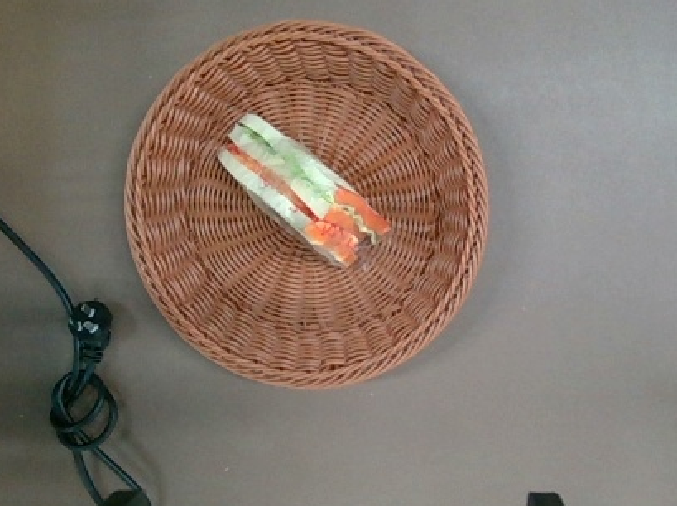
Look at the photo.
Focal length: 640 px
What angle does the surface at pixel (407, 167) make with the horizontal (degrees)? 3
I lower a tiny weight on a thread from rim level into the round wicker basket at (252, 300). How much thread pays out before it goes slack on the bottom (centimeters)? 4.4
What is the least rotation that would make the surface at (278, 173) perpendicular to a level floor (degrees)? 42
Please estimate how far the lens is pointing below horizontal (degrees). 82
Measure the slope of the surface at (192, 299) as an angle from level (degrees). 57
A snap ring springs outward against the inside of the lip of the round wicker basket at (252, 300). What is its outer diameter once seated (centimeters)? 27.3
